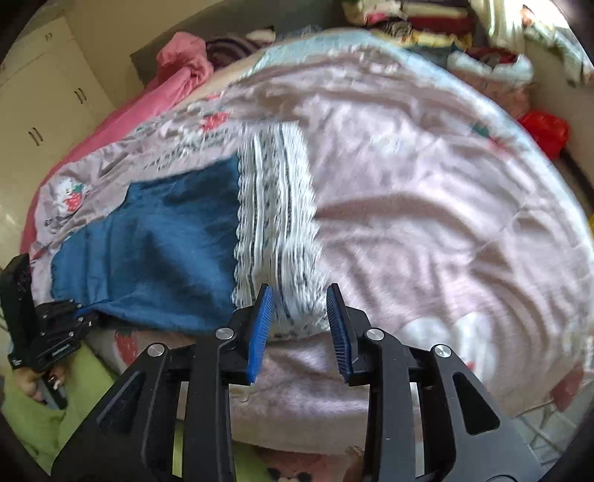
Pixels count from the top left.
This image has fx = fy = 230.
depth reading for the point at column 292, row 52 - 30.7 inches.
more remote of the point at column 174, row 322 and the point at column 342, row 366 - The point at column 174, row 322.
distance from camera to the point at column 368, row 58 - 16.4 inches.
